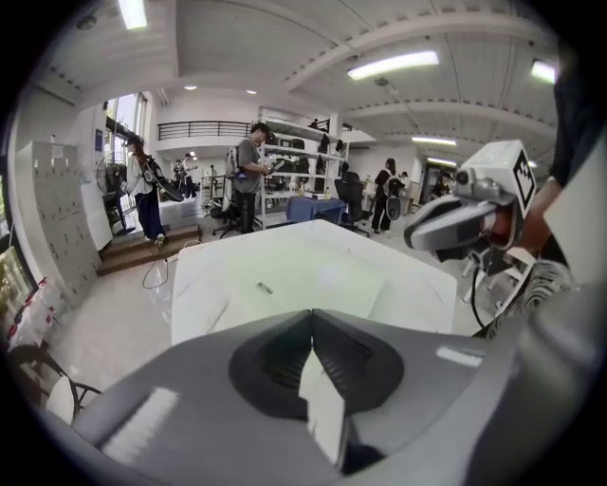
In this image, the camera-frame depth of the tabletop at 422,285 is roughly 0.33 meters.
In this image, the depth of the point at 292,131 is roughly 2.27 meters.
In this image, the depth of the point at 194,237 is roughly 1.91 meters.
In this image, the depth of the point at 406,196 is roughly 4.42 meters.
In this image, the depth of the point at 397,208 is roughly 2.63 meters.
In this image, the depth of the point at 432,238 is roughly 0.11 meters.
